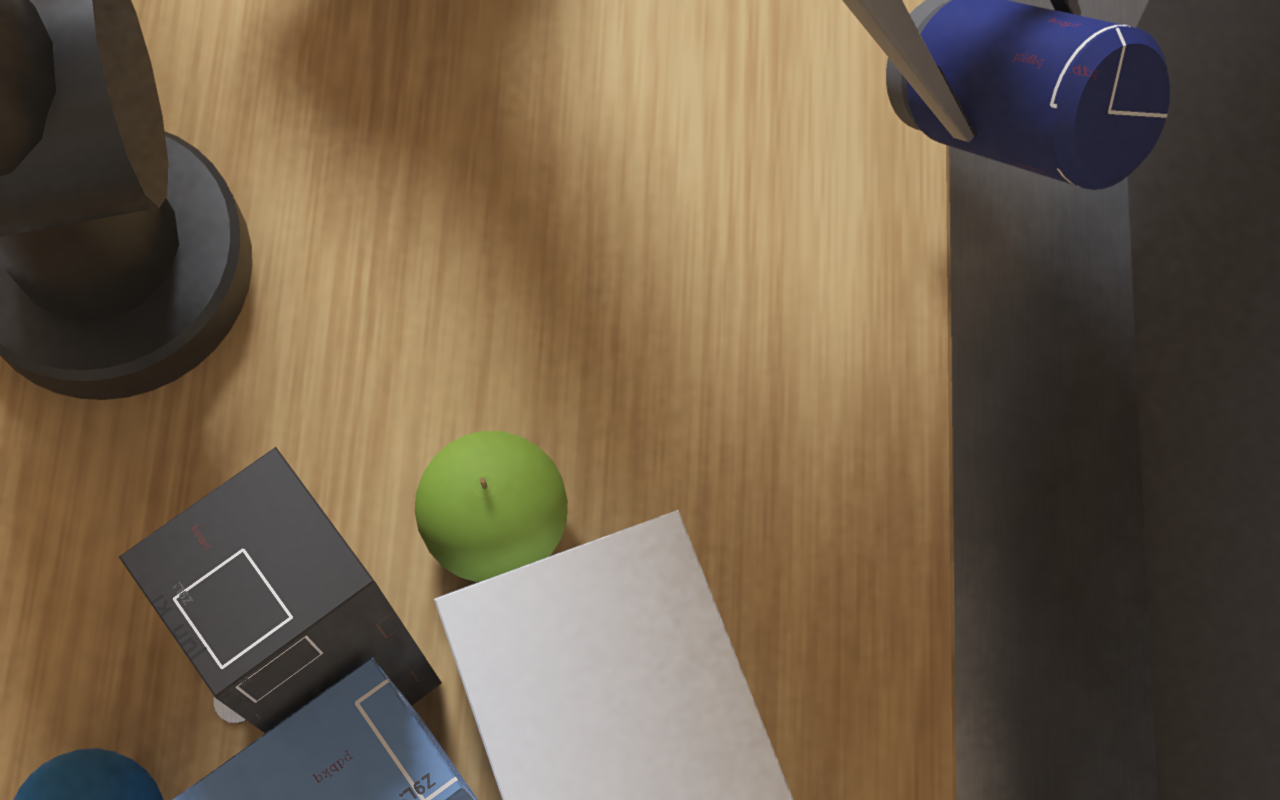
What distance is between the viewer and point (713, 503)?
838mm

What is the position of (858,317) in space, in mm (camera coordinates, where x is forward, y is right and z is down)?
(869, 109, -41)

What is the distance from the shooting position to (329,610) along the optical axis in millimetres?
617

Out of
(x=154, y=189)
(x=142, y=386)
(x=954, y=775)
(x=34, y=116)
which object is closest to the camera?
(x=34, y=116)

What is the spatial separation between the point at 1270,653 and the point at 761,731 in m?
0.705

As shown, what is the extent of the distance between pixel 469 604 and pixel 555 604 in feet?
0.123

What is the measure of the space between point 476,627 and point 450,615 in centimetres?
1.3

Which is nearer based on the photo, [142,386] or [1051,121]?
[1051,121]

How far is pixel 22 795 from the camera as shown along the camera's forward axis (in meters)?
0.740

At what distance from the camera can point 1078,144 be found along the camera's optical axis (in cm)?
73.8

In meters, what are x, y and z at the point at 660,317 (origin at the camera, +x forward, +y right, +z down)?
(0.870, 0.010, -0.041)

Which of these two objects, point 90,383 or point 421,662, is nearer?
point 421,662

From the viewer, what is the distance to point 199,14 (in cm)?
93.2

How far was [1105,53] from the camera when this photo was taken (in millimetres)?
730

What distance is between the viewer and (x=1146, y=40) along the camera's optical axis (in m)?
0.744

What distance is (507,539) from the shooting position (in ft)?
2.541

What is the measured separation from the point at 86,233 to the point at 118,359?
3.42 inches

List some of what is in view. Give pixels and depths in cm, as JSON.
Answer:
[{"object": "box", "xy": [271, 597], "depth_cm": 61.9}]
